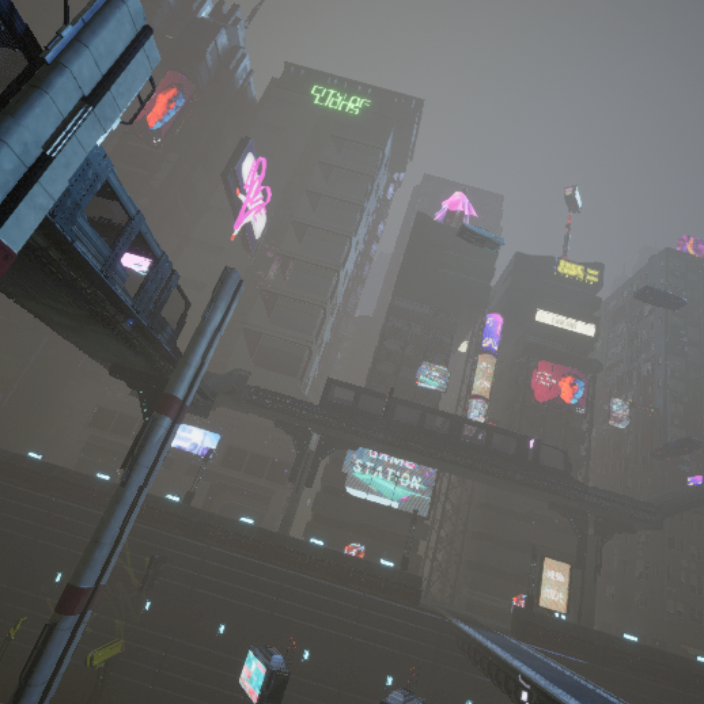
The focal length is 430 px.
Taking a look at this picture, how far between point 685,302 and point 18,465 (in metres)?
59.5

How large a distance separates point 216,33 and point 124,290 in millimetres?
72872

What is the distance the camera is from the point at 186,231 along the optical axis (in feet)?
214

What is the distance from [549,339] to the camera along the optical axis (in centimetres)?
5340

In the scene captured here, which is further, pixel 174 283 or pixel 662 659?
pixel 662 659

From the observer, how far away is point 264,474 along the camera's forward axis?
49359 mm

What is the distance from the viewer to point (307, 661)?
30077 millimetres

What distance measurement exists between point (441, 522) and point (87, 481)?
3202 cm

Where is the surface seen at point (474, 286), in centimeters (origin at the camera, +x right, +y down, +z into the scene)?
(1582, -842, 5478)

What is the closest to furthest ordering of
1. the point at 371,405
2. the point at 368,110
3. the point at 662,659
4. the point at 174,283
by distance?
the point at 174,283
the point at 662,659
the point at 371,405
the point at 368,110

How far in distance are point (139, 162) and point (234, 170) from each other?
25223mm

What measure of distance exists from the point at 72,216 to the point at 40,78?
4237mm

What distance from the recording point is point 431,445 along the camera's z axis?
36.2 metres

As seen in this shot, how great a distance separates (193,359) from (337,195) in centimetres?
4842

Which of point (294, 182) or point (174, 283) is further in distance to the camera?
point (294, 182)

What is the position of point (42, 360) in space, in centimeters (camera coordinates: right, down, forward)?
(-3635, 105, 5351)

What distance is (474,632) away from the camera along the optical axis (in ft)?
87.5

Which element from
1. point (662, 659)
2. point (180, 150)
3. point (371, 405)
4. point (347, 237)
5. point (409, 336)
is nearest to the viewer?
point (662, 659)

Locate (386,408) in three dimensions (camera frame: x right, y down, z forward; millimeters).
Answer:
(2875, 4524, 34778)

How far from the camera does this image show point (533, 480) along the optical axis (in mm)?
35815

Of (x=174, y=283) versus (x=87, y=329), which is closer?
(x=87, y=329)

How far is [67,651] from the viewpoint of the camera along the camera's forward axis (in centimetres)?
1919

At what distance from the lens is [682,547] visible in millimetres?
42669
